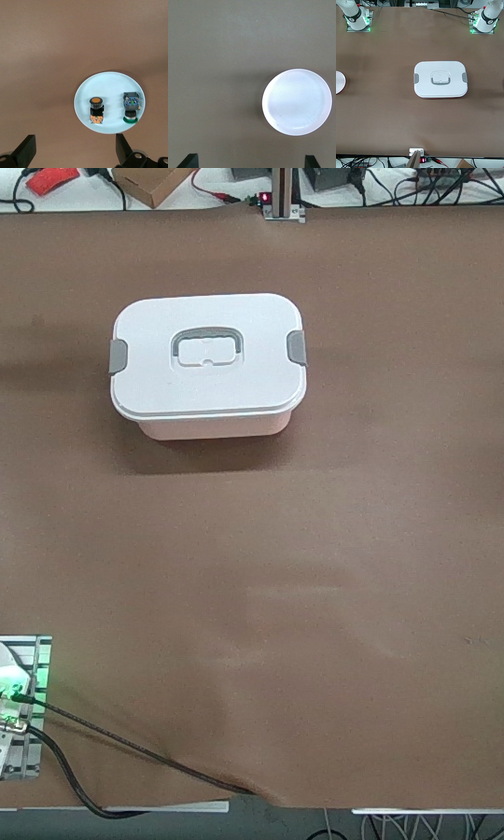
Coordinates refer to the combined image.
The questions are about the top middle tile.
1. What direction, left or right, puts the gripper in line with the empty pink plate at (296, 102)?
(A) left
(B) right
B
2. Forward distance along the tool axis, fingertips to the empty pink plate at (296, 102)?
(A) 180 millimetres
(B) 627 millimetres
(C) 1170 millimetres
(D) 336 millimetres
D
